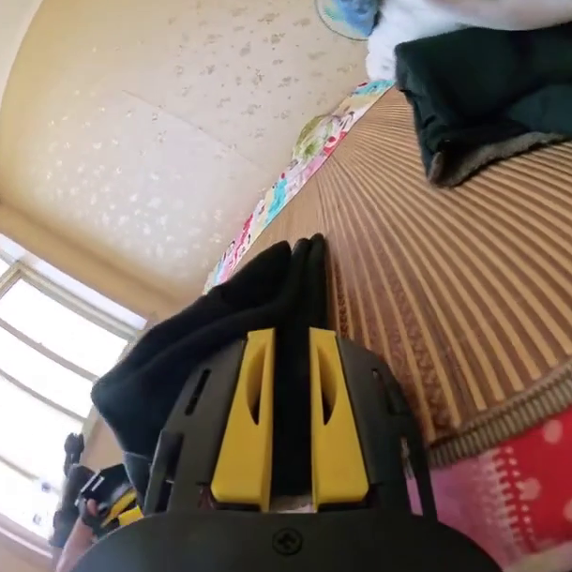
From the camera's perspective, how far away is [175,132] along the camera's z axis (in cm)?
154.9

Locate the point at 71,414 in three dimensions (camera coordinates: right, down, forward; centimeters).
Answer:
(-163.3, 87.6, 142.7)

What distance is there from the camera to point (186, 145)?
5.257 ft

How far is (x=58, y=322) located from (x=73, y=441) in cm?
106.7

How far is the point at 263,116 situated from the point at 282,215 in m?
0.999

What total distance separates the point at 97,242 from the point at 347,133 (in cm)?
218.3

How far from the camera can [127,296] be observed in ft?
6.802

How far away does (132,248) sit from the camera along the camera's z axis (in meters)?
2.033

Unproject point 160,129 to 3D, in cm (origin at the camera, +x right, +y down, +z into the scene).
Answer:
(-82.0, -107.7, 152.9)

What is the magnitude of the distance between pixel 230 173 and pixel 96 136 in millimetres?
1078

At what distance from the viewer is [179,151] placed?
1622mm

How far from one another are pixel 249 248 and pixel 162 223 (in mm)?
1193

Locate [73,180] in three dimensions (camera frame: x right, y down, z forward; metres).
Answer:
(-1.683, -0.934, 1.669)

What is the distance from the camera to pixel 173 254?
206.1cm

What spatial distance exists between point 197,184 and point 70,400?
1877 millimetres

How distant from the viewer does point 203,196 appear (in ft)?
5.930

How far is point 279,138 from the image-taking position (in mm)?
1570

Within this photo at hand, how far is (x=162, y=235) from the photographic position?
197.2cm
